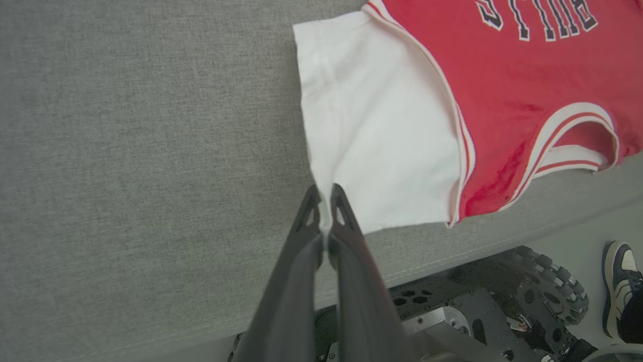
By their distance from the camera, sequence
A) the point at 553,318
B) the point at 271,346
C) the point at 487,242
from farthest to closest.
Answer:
1. the point at 553,318
2. the point at 487,242
3. the point at 271,346

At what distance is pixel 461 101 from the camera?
0.596 ft

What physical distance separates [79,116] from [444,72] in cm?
22.3

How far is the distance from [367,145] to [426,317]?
0.371 metres

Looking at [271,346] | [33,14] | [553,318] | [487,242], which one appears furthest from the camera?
[553,318]

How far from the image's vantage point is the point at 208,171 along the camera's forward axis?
0.147m

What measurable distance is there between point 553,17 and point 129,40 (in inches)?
12.83

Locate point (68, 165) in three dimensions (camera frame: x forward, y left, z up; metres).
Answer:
(0.127, 0.132, 0.008)

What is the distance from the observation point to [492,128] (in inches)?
7.43

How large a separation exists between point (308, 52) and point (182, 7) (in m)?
0.077

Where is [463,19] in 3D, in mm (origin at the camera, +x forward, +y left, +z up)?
(187, -105, 119)

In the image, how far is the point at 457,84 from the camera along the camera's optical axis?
182mm

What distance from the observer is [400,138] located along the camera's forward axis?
15.5cm

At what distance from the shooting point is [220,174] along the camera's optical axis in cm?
14.9

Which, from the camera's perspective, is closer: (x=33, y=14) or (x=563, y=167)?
(x=33, y=14)

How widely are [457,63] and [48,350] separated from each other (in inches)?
12.23

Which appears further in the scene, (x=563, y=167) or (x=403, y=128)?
(x=563, y=167)

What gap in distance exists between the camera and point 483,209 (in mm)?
187

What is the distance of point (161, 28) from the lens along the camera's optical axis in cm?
13.8

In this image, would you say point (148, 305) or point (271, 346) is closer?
point (271, 346)

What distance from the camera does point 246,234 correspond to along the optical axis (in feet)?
0.511

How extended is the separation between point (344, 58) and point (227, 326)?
0.588ft

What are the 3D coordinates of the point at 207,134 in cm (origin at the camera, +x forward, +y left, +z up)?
(14.6, 6.6, 2.7)
